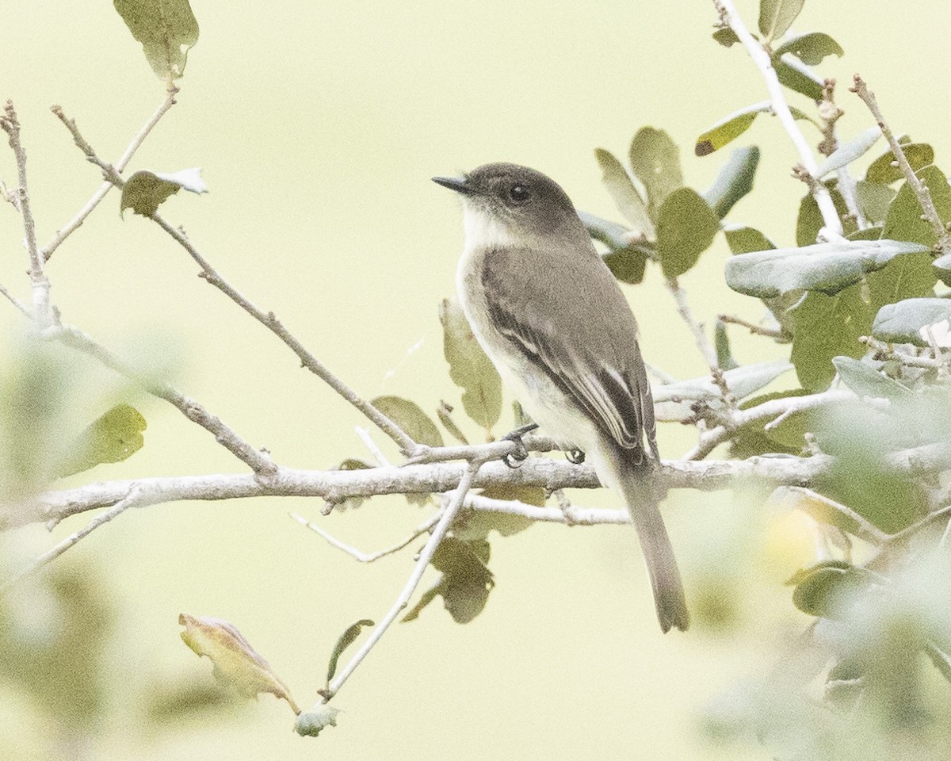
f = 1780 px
Which of these two is further from the camera: the tree branch @ (257, 311), the surface at (688, 555)? -> tree branch @ (257, 311)
distance camera the white branch @ (410, 582)
(in cm) A rough figure will do. Number only. -> 54
For the green leaf @ (812, 266) and the surface at (44, 432), how much farther from the camera is the first? (in cm) A rough figure will do. Number only. -> 11
If you stretched a string from the green leaf @ (812, 266) straight to the surface at (783, 266), how long would it be? (in cm) A rough figure will do. Number only. -> 1
What's the distance to the surface at (783, 266) from the camera position? (in cm) A rough figure will do. Number only. -> 54
What distance is there between the white branch @ (410, 582) and the tree branch @ (257, 311)? (in cm) A rough figure will do. Number only. -> 10
The surface at (564, 290) — depth? (in cm) A rough figure will do. Number only. -> 83
